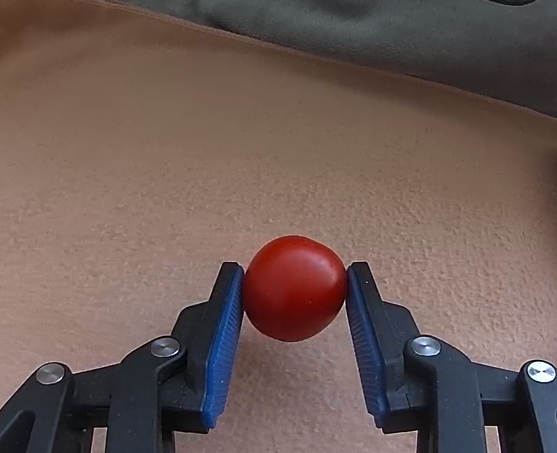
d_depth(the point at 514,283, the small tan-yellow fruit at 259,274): No small tan-yellow fruit in this image
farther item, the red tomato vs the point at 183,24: The point at 183,24
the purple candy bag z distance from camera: Not in frame
